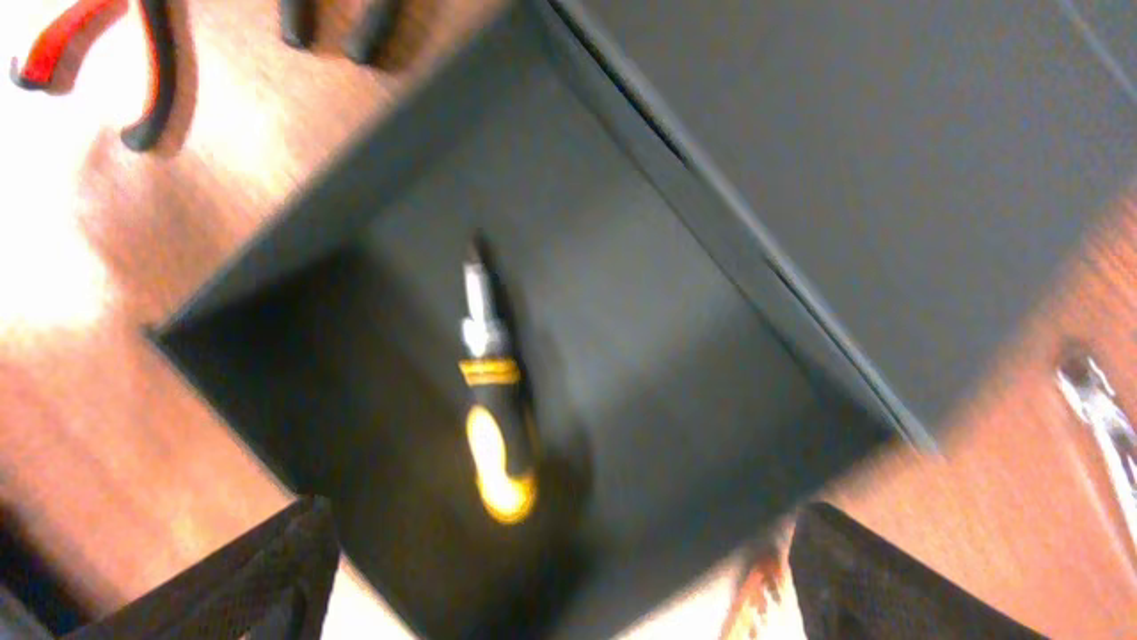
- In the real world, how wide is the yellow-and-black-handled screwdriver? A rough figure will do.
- about 0.02 meters
